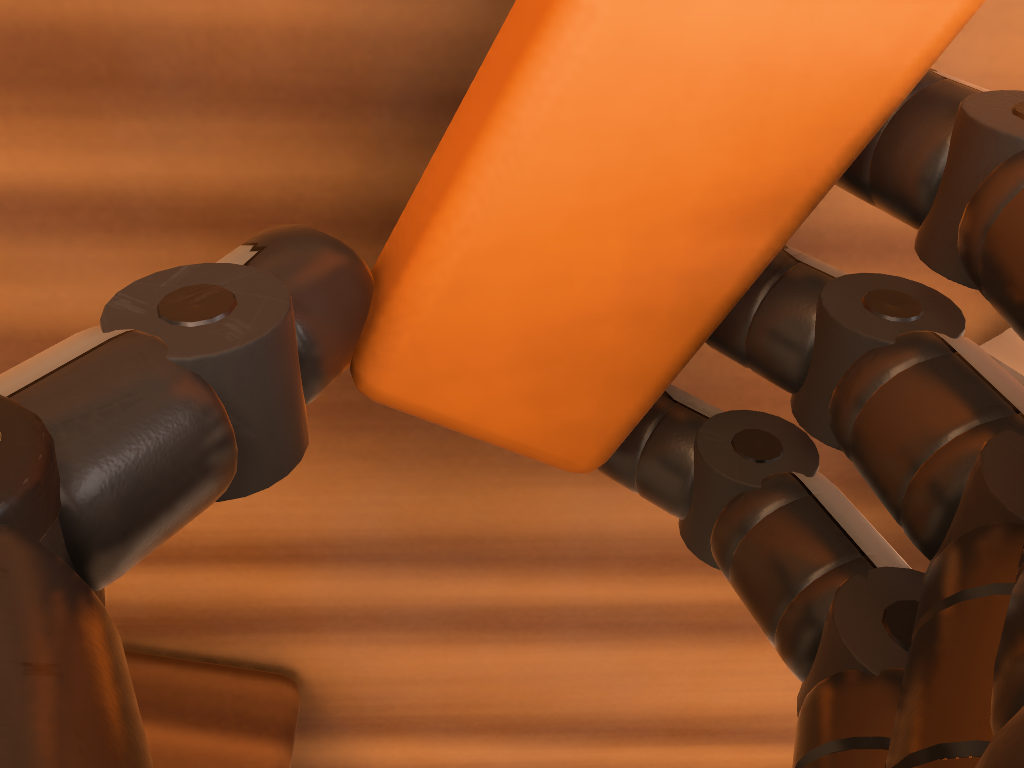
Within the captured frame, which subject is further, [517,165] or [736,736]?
[736,736]

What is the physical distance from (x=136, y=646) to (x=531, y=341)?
0.20 metres

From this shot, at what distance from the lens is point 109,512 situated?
4.16 inches

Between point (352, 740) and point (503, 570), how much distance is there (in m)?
0.10

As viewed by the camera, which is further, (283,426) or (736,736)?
(736,736)

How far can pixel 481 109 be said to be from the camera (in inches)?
4.99

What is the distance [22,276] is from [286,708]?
148mm

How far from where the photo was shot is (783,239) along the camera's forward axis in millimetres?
134

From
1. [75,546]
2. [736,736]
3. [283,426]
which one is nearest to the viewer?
[75,546]

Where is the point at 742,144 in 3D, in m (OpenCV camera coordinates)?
(0.031, -0.033, 0.123)

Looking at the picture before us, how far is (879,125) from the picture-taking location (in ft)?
0.41

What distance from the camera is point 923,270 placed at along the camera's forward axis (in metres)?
0.21

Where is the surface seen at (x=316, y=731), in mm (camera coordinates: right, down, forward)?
(-66, 118, 305)

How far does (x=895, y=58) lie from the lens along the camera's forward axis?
0.12 meters

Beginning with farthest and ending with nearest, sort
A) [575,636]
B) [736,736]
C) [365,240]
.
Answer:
[736,736] > [575,636] > [365,240]

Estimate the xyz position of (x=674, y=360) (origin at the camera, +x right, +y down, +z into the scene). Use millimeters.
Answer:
(26, -4, 145)

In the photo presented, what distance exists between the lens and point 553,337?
0.14 meters

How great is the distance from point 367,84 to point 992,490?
0.430ft

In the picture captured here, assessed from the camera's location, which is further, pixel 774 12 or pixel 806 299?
pixel 806 299

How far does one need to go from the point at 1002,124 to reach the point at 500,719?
25.1 cm

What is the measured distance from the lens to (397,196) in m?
0.19

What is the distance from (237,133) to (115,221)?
0.113ft

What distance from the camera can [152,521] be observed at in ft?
0.37
